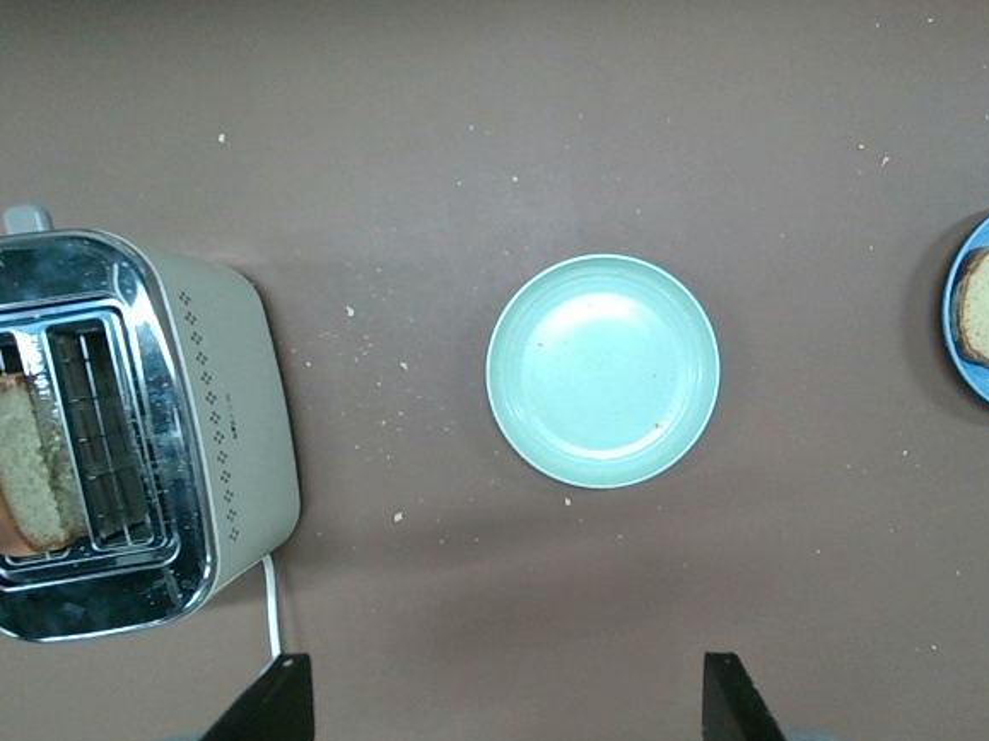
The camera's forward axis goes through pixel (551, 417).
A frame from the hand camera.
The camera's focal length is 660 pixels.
so where's the toaster relative to the camera? x, y, z please, in centimetres, axes x right, y down, z forward.
Answer: (-24.6, -4.1, 39.1)
